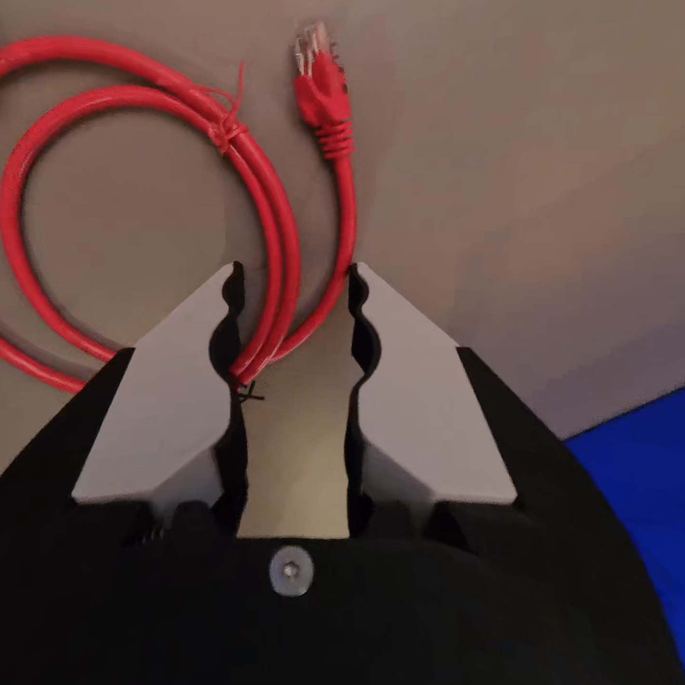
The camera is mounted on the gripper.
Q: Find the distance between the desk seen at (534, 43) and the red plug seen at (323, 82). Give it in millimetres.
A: Roughly 74 mm in a straight line.
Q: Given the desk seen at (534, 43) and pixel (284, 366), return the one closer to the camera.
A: The closer one is the desk seen at (534, 43).
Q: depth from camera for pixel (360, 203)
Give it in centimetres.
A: Close to 14.5 cm.
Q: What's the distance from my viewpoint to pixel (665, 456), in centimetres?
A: Roughly 19.4 cm from the viewpoint.
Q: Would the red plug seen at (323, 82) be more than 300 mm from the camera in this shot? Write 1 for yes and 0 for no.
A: 0
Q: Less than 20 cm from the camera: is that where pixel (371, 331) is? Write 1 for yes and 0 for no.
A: 1
